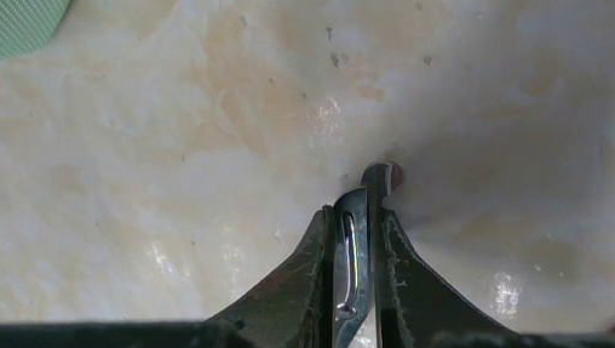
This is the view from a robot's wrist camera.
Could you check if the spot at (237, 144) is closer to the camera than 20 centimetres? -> Yes.
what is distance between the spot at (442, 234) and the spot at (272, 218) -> Straight line: 5.8 centimetres.
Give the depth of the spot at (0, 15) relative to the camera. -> Roughly 14.9 centimetres.
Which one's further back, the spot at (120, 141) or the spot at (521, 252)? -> The spot at (120, 141) is deeper.
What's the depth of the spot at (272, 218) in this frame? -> Looks like 17.5 centimetres.
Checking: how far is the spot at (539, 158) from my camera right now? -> Roughly 11.8 centimetres.
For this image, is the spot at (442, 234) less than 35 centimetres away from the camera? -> Yes.
